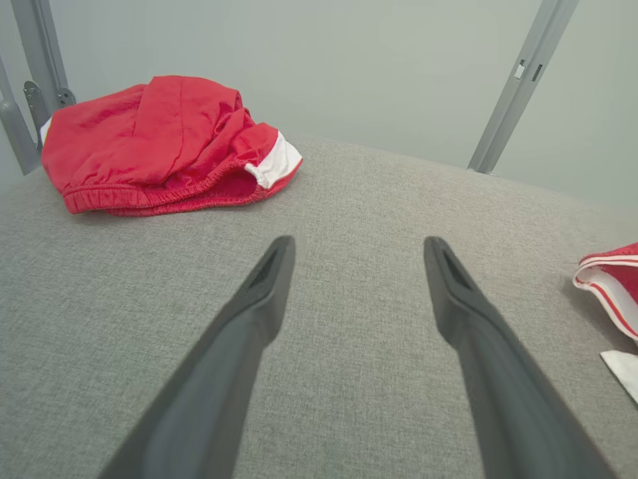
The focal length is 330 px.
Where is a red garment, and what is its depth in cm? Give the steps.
Pixel: (158, 148)
Opposite edges: (41, 159), (278, 131)
Size in pixels = √((278 − 41)² + (159 − 131)²) = 239 px
True size ≈ 21.0 cm
Distance from the camera = focal length × true size ÷ size in pixels = 330 × 21.0 ÷ 239 = 29.0 cm
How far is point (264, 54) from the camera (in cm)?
66.8
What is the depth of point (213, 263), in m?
0.231
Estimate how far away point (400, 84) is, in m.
0.703
